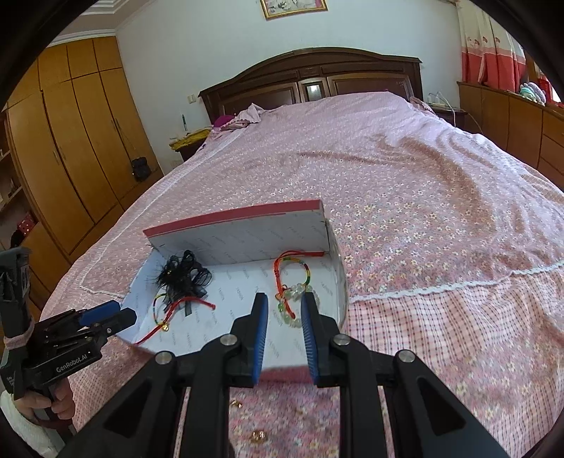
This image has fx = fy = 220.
* **depth reading for the spot at pixel (400, 211):** 0.30 meters
* **nearer item, the spot at pixel (184, 120) vs the spot at pixel (264, 415):** The spot at pixel (264, 415)
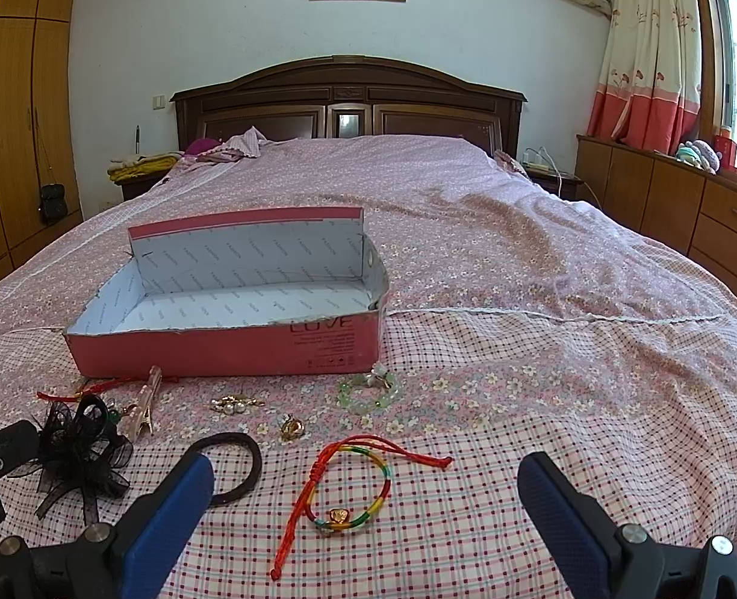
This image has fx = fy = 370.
* **depth reading for the spot at pixel (77, 454):** 0.15 meters
* **nearer item, the spot at pixel (568, 375) vs the spot at pixel (468, 158):** The spot at pixel (568, 375)
